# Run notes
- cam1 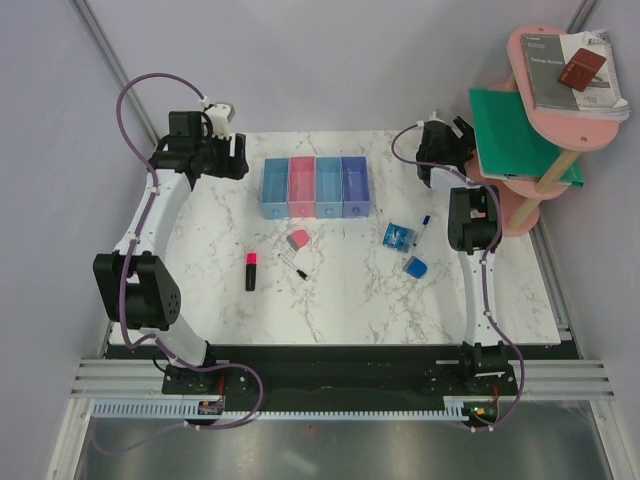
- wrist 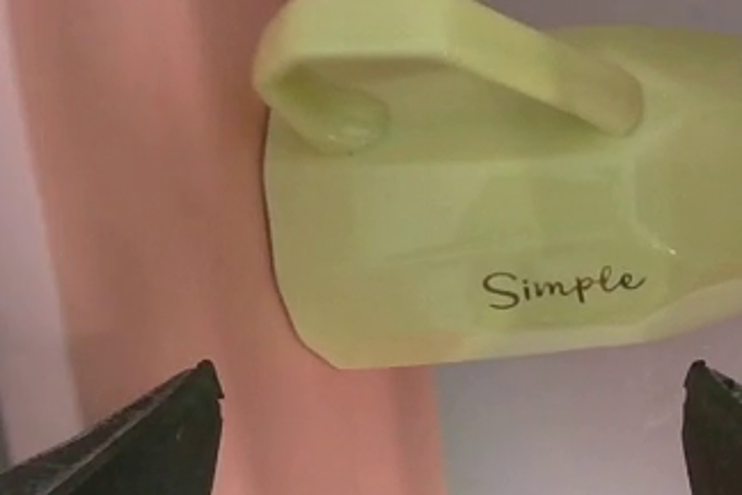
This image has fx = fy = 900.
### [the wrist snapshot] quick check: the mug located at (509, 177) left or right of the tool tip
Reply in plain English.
Horizontally, the mug located at (509, 177) is offset from the gripper to the right.

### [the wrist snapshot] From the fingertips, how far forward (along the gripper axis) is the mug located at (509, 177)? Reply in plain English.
The mug located at (509, 177) lies ahead of the gripper tips, along the gripper axis, by 5.5 centimetres.

